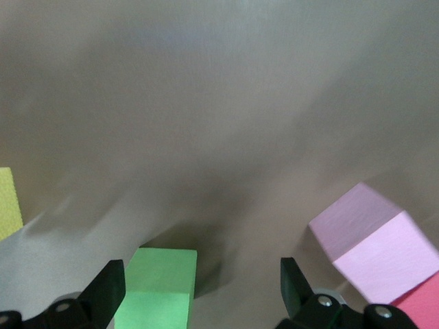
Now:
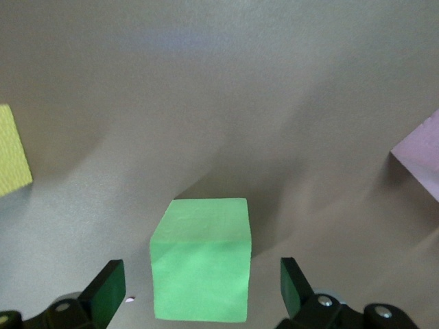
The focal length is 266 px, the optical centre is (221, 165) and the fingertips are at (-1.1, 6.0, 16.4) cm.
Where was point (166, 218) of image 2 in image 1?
[130, 268]
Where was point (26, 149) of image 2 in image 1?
[20, 200]
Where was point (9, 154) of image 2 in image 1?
[7, 207]
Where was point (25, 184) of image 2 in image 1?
[17, 230]
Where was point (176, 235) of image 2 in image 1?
[135, 284]
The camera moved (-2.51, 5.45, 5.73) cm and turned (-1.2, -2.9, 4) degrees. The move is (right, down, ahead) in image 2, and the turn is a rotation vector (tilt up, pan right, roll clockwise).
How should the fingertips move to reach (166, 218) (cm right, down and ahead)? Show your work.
In image 1: (130, 268)
Lens distortion: small
Corrected for the turn = (130, 268) rotated by (1.2, 2.9, -4) degrees = (152, 266)
Shift in y = 266 − 218 = 48 px
Pixels from centre = 266 − 165 = 101 px
Depth = (focal length × move down − pixels from centre × move ahead) / shift = (266 × 5.45 − 101 × 5.73) / 48 = (1449.7 − 578.73) / 48 = 870.97 / 48 = 18.1 cm
Right of the camera = (x − centre x) × depth / focal length = (166 − 221) × 18.1 / 266 = -3.7 cm
Down from the camera = (y − centre y) × depth / focal length = (218 − 165) × 18.1 / 266 = 3.6 cm
Offset = (right, down, depth) − fingertips = (-3.7, 3.6, 18.1) − (-1.1, 6.0, 16.4) = (-2.6, -2.4, 1.7) cm
Would closing now pinch that exact spot? no
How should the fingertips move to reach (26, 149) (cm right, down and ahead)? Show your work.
In image 1: (20, 200)
Lens distortion: small
Corrected for the turn = (20, 200) rotated by (1.2, 2.9, -4) degrees = (44, 206)
Shift in y = 206 − 149 = 57 px
Pixels from centre = 206 − 165 = 41 px
Depth = (focal length × move down − pixels from centre × move ahead) / shift = (266 × 5.45 − 41 × 5.73) / 57 = (1449.7 − 234.93) / 57 = 1214.77 / 57 = 21.3 cm
Right of the camera ≈ -15.8 cm
Down from the camera ≈ -1.3 cm
Offset = (right, down, depth) − fingertips = (-15.8, -1.3, 21.3) − (-1.1, 6.0, 16.4) = (-14.7, -7.3, 4.9) cm
Would closing now pinch that exact spot? no
